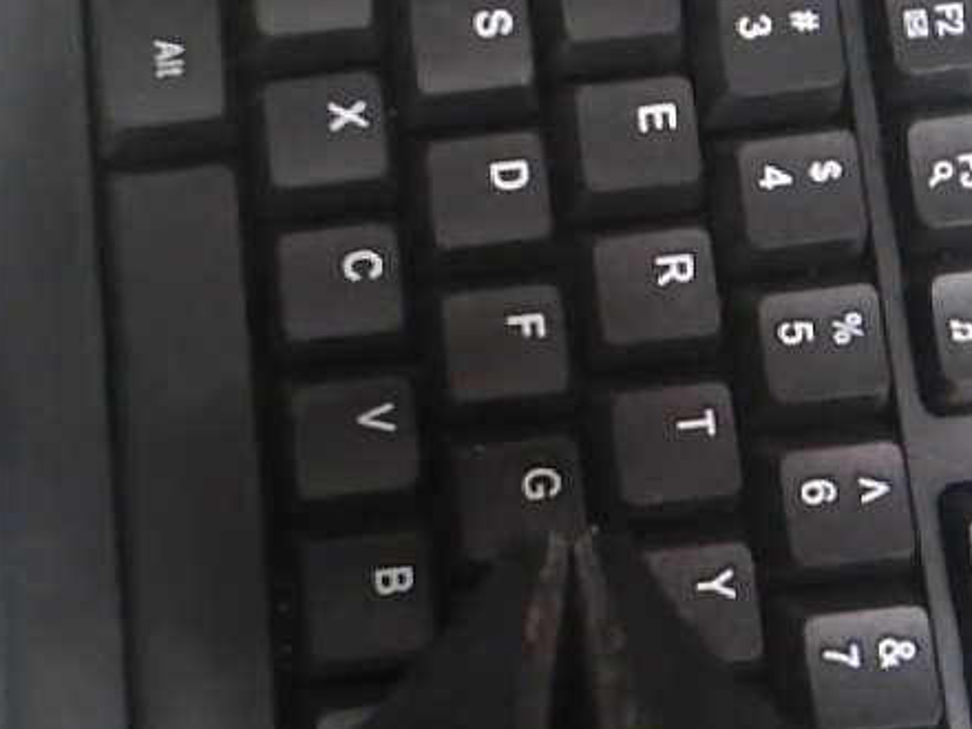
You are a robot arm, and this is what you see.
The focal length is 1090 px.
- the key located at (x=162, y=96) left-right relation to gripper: Left.
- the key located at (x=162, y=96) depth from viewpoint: 132 mm.
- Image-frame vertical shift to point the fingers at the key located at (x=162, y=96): Up.
